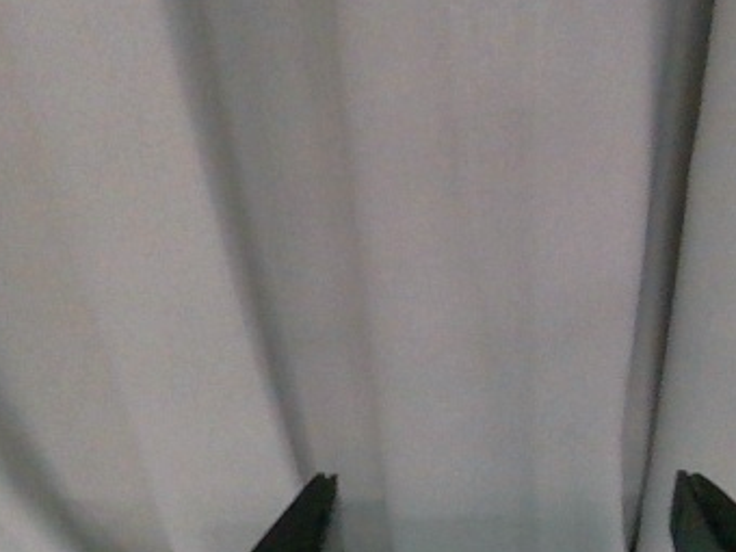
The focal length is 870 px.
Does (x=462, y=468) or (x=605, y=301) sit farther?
(x=462, y=468)

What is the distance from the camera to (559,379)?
337 mm

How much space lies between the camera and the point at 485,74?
26.9 cm

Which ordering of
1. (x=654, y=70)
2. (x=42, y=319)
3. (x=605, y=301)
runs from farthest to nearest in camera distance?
(x=42, y=319), (x=605, y=301), (x=654, y=70)

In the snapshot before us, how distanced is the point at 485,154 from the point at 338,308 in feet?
0.319

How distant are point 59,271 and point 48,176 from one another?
44 millimetres

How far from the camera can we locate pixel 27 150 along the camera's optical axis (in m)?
0.309

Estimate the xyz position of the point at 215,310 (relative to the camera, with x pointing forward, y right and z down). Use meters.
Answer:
(0.326, -0.056, 0.013)

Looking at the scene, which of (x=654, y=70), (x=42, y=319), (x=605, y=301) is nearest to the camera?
(x=654, y=70)

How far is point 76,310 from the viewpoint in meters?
0.349

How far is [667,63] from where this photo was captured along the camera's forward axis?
279mm

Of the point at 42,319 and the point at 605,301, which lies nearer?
the point at 605,301

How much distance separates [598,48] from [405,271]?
0.103 metres

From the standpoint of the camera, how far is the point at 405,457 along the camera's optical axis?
0.373 meters

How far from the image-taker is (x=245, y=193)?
32.1cm

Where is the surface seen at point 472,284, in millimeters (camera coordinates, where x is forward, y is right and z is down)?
(315, 39, 3)

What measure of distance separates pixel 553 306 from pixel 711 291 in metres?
0.060

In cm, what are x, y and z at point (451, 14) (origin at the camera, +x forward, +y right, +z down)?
(26.0, 2.5, -7.8)

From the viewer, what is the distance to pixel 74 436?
39.6 centimetres

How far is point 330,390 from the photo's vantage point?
376mm

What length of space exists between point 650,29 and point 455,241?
3.72 inches

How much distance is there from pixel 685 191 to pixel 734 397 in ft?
0.326
